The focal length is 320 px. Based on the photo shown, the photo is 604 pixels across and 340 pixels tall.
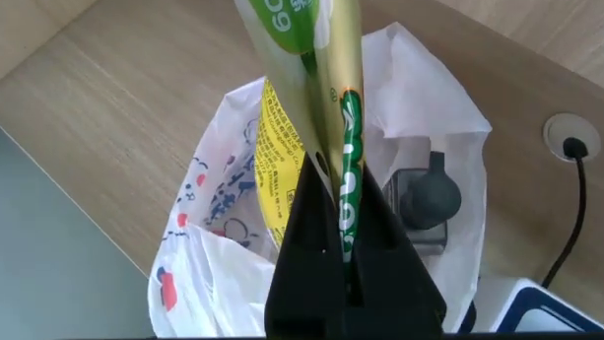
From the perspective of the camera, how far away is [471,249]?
0.732 ft

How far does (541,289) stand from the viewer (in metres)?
0.238

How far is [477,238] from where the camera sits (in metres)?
0.225

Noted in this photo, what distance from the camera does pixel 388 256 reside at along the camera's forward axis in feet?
0.240

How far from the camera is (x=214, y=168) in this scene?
0.925ft

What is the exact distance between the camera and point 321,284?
0.226ft

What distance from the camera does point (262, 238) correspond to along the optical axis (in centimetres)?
33.1

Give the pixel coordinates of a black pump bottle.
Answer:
(429, 199)
